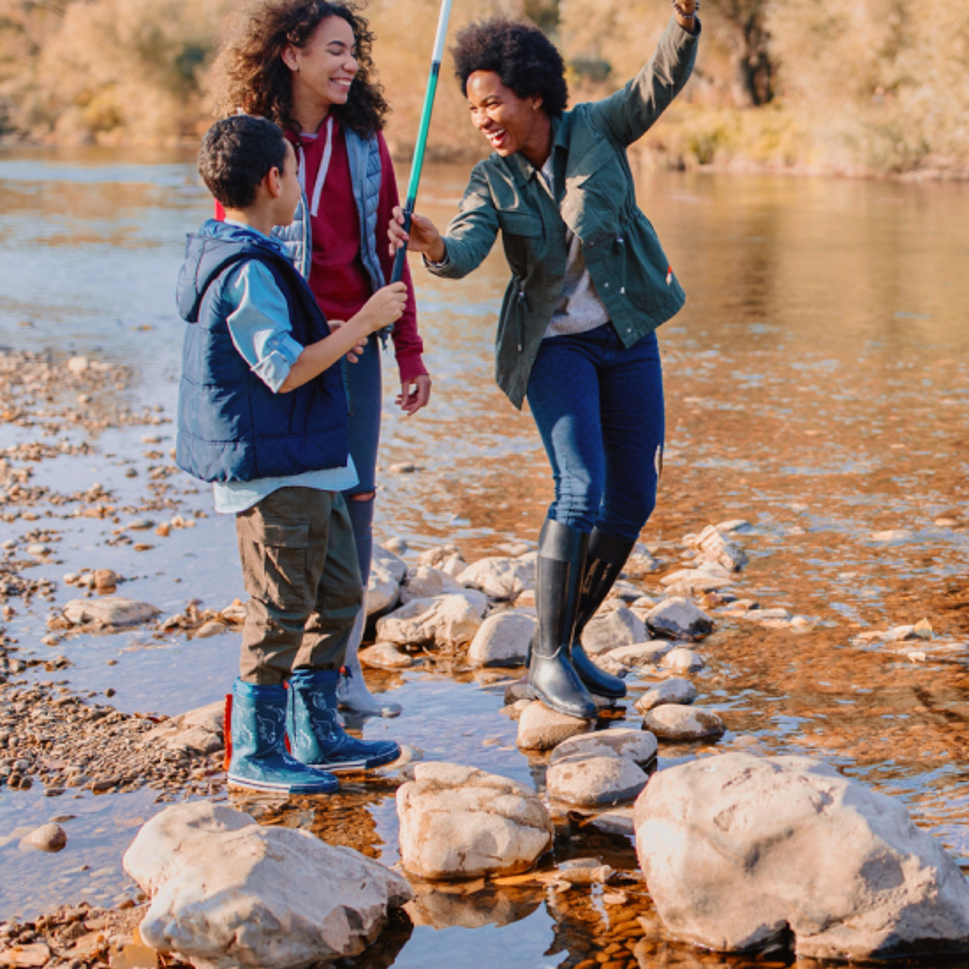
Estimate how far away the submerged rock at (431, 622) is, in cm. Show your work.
Edges: (380, 618), (478, 628)
Real size ≈ 33.7 cm
Apparent size = √((478 - 380)² + (628 - 618)²) = 99 px
Focal length ≈ 1410 px
Depth = focal length · real size / apparent size = 1410 · 33.7 / 99 = 480.0 cm
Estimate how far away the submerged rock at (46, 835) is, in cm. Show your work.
Edges: (19, 842), (67, 842)
Real size ≈ 11.1 cm
Apparent size = 67 - 19 = 48 px
Depth = focal length · real size / apparent size = 1410 · 11.1 / 48 = 326.1 cm
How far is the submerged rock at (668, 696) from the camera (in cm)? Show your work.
Edges: (633, 704), (696, 690)
Real size ≈ 19.3 cm
Apparent size = √((696 - 633)² + (704 - 690)²) = 65 px
Depth = focal length · real size / apparent size = 1410 · 19.3 / 65 = 418.7 cm
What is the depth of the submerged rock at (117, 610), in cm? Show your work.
Edges: (65, 620), (156, 607)
Real size ≈ 31.9 cm
Apparent size = √((156 - 65)² + (620 - 607)²) = 92 px
Depth = focal length · real size / apparent size = 1410 · 31.9 / 92 = 488.9 cm
